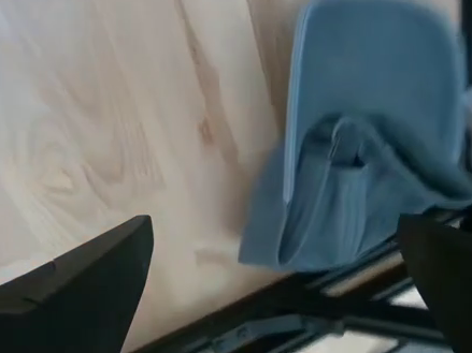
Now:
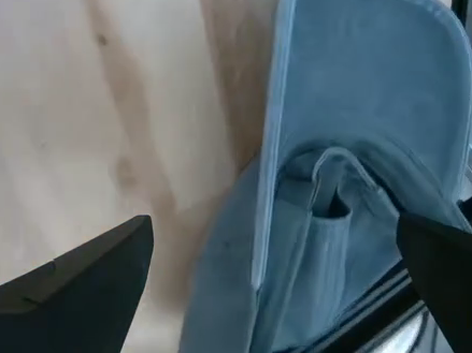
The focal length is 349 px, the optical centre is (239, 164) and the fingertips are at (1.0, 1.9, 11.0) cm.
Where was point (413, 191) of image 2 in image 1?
[418, 150]
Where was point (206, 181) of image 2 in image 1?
[258, 141]
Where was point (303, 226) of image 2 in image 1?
[324, 169]
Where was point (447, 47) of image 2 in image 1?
[438, 43]
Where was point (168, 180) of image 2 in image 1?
[233, 138]
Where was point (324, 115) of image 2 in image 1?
[340, 94]
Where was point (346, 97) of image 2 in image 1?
[357, 81]
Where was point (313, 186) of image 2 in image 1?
[332, 143]
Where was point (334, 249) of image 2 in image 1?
[354, 192]
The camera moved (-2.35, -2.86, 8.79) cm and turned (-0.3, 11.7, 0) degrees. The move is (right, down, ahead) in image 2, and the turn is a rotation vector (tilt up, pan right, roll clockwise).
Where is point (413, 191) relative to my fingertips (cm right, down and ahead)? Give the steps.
In image 1: (418, 150)
Lens distortion: small
Corrected for the turn = (418, 150) rotated by (0.3, -11.7, 0) degrees = (336, 149)
Disparity in x = 336 − 413 = -77 px
Pixels from centre = 336 − 239 = 97 px
Depth = (focal length × move right − pixels from centre × move ahead) ÷ disparity = (349 × (-2.35) − 97 × 8.79) ÷ (-77) = (-820.15 − 852.63) ÷ (-77) = -1672.78 ÷ (-77) = 21.7 cm
Right of the camera = (x − centre x) × depth ÷ focal length = (413 − 239) × 21.7 ÷ 349 = 10.8 cm
Down from the camera = (y − centre y) × depth ÷ focal length = (191 − 164) × 21.7 ÷ 349 = 1.7 cm
Offset = (right, down, depth) − fingertips = (10.8, 1.7, 21.7) − (1.0, 1.9, 11.0) = (9.8, -0.2, 10.7) cm
Between the fingers? no
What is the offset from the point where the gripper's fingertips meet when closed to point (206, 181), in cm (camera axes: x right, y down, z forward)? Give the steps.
In image 1: (258, 141)
Lens distortion: small
Corrected for the turn = (258, 141) rotated by (0.3, -11.7, 0) degrees = (186, 139)
Disparity in y = 139 − 181 = -42 px
Pixels from centre = 139 − 164 = -25 px
Depth = (focal length × move down − pixels from centre × move ahead) ÷ disparity = (349 × (-2.86) − (-25) × 8.79) ÷ (-42) = (-998.14 − (-219.75)) ÷ (-42) = -778.39 ÷ (-42) = 18.5 cm
Right of the camera = (x − centre x) × depth ÷ focal length = (206 − 239) × 18.5 ÷ 349 = -1.7 cm
Down from the camera = (y − centre y) × depth ÷ focal length = (181 − 164) × 18.5 ÷ 349 = 0.9 cm
Offset = (right, down, depth) − fingertips = (-1.7, 0.9, 18.5) − (1.0, 1.9, 11.0) = (-2.7, -1.0, 7.5) cm
Between the fingers? no
